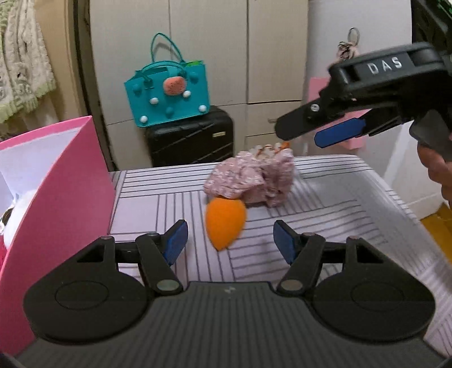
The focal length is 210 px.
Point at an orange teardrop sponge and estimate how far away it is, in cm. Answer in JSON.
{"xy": [225, 215], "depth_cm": 18.8}
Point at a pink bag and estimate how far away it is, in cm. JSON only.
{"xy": [247, 177], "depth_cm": 19.7}
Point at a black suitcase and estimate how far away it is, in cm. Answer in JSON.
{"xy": [204, 138], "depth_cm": 81.5}
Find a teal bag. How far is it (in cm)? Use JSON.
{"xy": [168, 91], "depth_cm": 67.2}
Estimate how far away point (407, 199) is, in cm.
77.5
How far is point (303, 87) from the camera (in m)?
1.066
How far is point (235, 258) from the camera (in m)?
0.186
